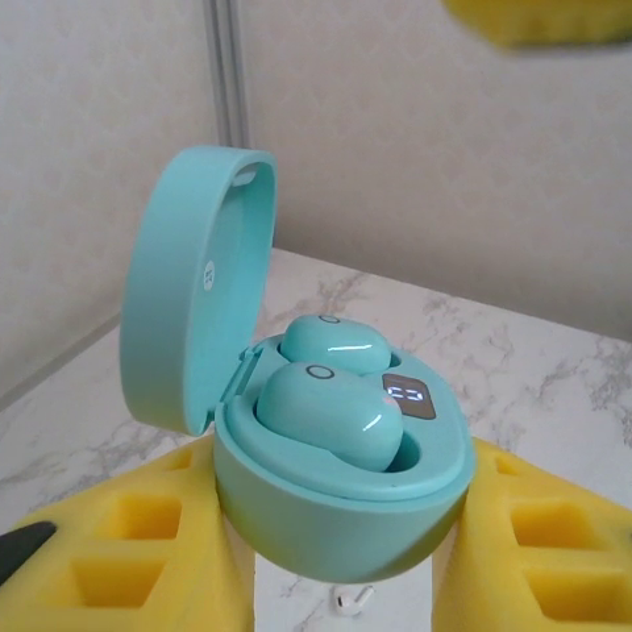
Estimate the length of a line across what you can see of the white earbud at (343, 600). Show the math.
Real size ≈ 2.7 cm
Edge pixels: (331, 600), (366, 600)
Size in pixels = 366 − 331 = 35 px
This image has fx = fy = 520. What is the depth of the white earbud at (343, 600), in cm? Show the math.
Depth = focal length × real size ÷ size in pixels = 520 × 2.7 ÷ 35 = 40.1 cm
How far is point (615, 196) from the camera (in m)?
0.625
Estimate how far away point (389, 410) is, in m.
0.068
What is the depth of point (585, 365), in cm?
60.8
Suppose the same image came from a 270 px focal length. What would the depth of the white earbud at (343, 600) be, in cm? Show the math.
Depth = focal length × real size ÷ size in pixels = 270 × 2.7 ÷ 35 = 20.8 cm
